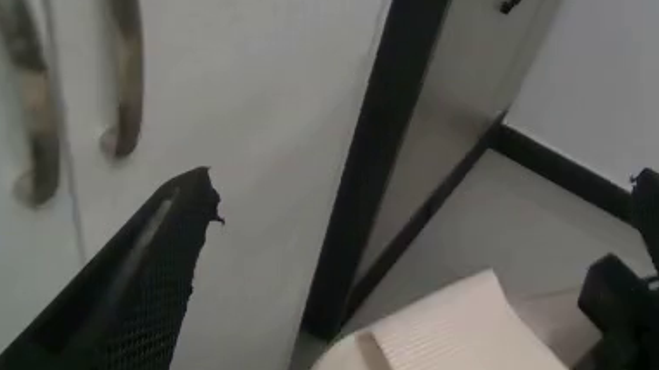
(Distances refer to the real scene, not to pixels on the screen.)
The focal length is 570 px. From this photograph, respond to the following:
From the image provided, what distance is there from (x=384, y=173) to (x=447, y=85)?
0.163m

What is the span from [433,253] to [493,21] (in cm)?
57.4

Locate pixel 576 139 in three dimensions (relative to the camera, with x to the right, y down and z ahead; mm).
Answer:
(663, -124, 1472)

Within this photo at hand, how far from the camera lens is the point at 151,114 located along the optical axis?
0.997ft

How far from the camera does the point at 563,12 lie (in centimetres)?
135.2

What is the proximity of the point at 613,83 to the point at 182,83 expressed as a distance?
52.13 inches

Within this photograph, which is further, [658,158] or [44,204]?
[658,158]

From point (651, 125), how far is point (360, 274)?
2.993 ft

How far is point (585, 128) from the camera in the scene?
56.98 inches

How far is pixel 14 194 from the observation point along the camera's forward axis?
242 millimetres

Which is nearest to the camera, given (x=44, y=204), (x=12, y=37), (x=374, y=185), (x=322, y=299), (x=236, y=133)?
(x=12, y=37)

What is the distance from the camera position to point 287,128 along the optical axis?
45.7cm

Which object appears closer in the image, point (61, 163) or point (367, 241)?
point (61, 163)

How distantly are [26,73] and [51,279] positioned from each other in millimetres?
103

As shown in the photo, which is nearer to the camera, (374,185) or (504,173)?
(374,185)

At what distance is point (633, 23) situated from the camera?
50.43 inches

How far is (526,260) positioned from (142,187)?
116.5 centimetres

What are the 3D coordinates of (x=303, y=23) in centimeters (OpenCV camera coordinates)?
(-1.9, -11.7, 41.5)

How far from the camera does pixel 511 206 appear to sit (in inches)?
57.00

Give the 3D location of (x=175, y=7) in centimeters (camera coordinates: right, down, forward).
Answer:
(-7.8, -9.0, 29.7)

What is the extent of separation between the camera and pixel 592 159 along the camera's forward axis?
1.474m

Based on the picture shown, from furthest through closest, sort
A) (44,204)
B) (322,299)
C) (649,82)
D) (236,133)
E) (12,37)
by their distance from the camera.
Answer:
(649,82) > (322,299) > (236,133) > (44,204) > (12,37)

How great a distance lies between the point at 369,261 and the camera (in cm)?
96.1
